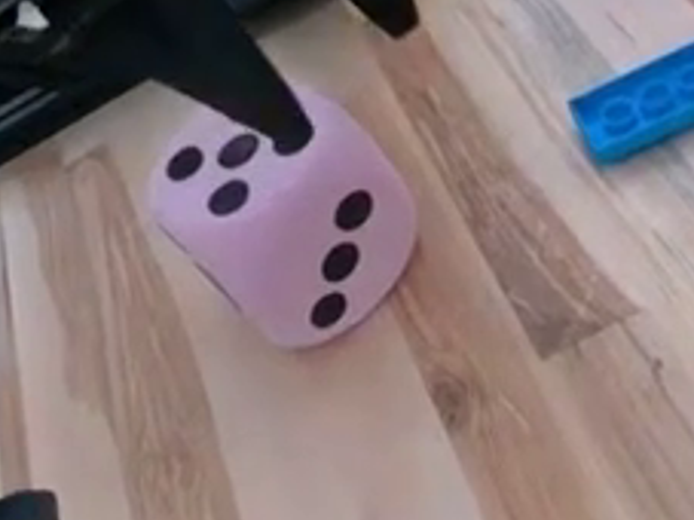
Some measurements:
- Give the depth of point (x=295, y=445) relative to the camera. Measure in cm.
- 39.0cm
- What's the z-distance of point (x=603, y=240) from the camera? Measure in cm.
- 39.3cm
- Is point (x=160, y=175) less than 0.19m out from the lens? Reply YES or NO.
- NO
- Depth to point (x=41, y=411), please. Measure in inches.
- 18.0in
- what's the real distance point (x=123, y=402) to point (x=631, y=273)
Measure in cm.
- 22.3cm
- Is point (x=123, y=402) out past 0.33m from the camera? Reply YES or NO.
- YES
